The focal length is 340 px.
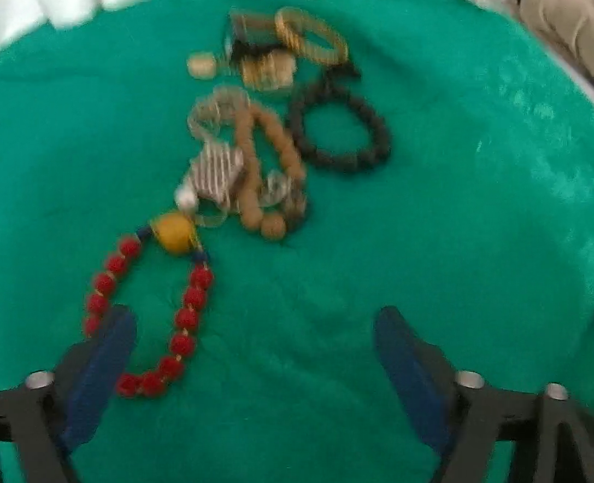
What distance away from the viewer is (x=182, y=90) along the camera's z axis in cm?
20.4

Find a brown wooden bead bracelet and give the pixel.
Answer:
(268,163)

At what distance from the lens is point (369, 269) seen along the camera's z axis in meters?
0.16

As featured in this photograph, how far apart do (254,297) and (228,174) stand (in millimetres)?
62

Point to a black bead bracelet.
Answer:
(339, 131)

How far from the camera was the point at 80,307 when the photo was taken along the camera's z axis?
0.13 metres

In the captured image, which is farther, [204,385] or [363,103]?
[363,103]

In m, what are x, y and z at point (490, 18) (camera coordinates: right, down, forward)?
(0.320, -0.334, 0.376)

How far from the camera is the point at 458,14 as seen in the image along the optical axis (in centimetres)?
35.6

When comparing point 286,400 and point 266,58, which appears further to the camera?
point 266,58

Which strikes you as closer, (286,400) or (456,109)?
(286,400)

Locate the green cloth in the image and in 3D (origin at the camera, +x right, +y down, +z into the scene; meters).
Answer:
(475, 240), at (0.108, 0.001, 0.182)

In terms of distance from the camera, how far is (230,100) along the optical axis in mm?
194

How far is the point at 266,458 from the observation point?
110 mm

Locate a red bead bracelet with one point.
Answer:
(196, 311)

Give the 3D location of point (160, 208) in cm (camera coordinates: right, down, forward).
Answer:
(-7.0, -1.7, 16.2)

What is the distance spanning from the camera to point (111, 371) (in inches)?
3.14

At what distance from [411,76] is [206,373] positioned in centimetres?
26.8

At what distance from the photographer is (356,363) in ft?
0.45

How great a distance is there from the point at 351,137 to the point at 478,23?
366 millimetres

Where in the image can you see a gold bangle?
(311, 35)
